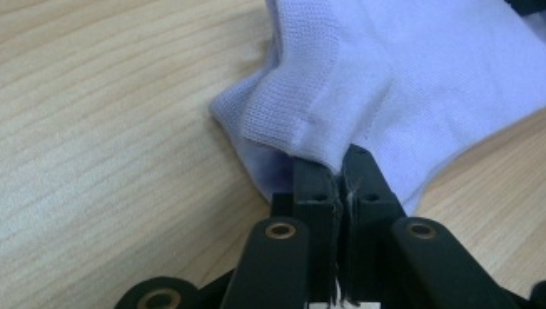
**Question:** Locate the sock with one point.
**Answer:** [444, 62]

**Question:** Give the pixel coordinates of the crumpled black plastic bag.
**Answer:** no crumpled black plastic bag in view

